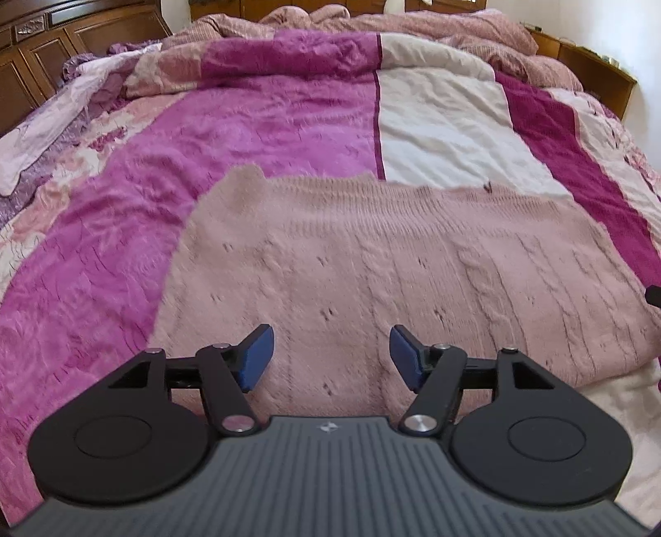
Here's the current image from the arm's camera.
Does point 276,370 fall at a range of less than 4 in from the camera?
No.
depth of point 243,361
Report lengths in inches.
Depth: 4 in.
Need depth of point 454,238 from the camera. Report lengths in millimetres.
It's roughly 234 mm from the lens.
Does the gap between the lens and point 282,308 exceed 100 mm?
Yes.
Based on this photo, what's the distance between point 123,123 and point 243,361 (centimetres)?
Straight line: 62 cm.
